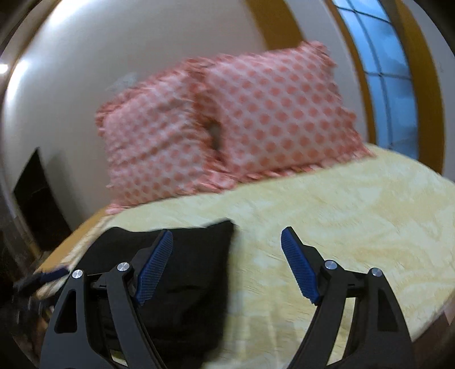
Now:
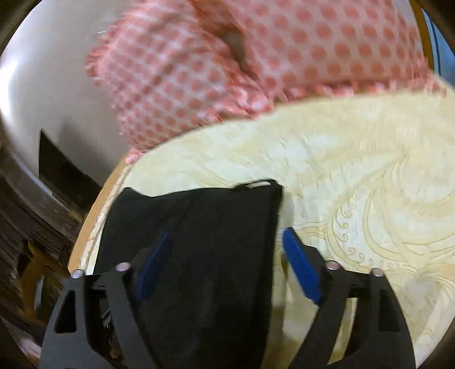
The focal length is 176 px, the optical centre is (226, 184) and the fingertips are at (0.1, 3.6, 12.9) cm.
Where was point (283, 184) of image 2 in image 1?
[235, 223]
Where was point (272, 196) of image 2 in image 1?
[227, 229]
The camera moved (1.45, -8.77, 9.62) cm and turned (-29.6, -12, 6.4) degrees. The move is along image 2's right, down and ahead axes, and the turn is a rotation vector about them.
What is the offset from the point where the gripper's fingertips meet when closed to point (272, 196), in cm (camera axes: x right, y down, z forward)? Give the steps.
Same point in image 1: (227, 229)
Lens distortion: small
With the camera's turn undone = (227, 229) rotated by (29.6, 12, -6.4) degrees = (265, 133)
Parallax in y = 133 - 196 = -63 px
Pixels from centre = 133 - 184 = -51 px
Depth = (focal length × move down - pixels from centre × move ahead) / parallax = (176 × (-8.77) - (-51) × 9.62) / (-63) = (-1543.52 - (-490.62)) / (-63) = -1052.9 / (-63) = 16.7 cm
Right of the camera = (x - centre x) × depth / focal length = (272 - 226) × 16.7 / 176 = 4.4 cm
Down from the camera = (y - centre y) × depth / focal length = (196 - 184) × 16.7 / 176 = 1.1 cm
From the fingertips = (right, down, depth) - fingertips = (4.4, 1.1, 16.7) - (0.1, 3.6, 12.9) = (4.3, -2.5, 3.8) cm
If I closed now, would that point be between the fingertips? no
